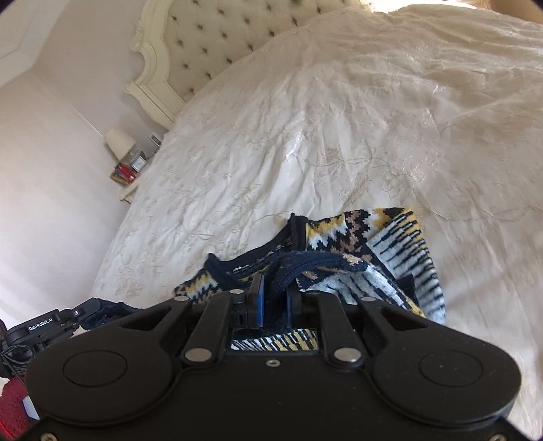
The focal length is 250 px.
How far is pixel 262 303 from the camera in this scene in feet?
0.351

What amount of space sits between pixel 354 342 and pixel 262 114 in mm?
756

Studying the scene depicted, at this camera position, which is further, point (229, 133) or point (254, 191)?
point (229, 133)

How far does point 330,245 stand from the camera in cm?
31.0

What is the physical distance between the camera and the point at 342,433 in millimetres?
33

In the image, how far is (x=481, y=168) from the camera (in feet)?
0.693

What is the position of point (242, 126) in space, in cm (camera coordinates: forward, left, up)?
(75.1, 10.4, 30.3)

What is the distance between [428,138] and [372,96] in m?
0.217

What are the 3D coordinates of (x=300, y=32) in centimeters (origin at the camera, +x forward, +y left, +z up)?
(96.6, -12.0, 91.6)

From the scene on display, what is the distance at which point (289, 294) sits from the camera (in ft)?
0.354

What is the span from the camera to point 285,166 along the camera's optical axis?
0.461 m

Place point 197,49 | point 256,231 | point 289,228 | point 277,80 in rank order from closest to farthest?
point 289,228, point 256,231, point 277,80, point 197,49

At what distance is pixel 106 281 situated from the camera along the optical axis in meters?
0.654

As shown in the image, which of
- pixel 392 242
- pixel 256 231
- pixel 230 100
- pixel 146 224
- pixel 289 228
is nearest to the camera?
pixel 392 242

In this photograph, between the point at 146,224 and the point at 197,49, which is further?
the point at 197,49

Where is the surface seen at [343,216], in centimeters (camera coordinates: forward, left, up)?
(31.3, -8.6, 0.8)

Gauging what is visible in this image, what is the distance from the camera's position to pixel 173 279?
18.39 inches

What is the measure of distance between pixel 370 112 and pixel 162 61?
142.4 cm

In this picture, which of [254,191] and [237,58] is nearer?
[254,191]

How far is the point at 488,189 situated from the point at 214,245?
1.408 feet

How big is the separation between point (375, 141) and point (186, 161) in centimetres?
68.7

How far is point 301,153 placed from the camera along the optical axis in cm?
46.8

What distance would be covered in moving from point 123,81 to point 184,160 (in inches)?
44.12
